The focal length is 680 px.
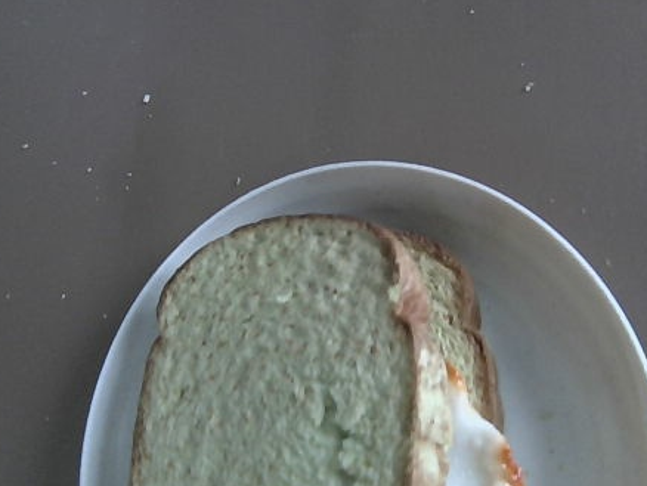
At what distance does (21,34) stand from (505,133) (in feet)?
0.915

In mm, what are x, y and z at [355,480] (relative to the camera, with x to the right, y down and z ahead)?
(9, 65, 187)

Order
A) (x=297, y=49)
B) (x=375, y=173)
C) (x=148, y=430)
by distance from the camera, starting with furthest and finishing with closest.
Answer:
(x=297, y=49) → (x=375, y=173) → (x=148, y=430)

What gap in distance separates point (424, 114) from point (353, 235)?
8.5 centimetres

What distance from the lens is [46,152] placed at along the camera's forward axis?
0.351 m

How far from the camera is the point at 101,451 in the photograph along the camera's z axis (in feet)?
0.861

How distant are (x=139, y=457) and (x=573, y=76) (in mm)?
204

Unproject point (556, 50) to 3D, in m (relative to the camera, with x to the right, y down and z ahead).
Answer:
(0.089, -0.073, 0.256)

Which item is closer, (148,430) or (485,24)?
(148,430)

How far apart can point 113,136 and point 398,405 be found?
0.215 metres

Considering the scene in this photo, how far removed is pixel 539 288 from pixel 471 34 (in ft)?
0.364

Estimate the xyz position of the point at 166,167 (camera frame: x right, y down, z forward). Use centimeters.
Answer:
(-7.2, -3.5, 31.7)

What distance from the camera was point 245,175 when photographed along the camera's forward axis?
0.978 ft

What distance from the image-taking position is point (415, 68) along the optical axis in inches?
10.98

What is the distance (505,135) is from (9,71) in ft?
0.904

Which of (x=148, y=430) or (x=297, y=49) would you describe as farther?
(x=297, y=49)

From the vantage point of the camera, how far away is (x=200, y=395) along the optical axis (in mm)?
219

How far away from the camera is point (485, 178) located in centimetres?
25.4

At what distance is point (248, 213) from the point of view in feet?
0.859

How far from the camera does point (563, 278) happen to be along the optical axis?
0.221 metres

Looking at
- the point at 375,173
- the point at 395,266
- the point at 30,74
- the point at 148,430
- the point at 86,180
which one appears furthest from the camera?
the point at 30,74

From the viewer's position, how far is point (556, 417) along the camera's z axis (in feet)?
0.708
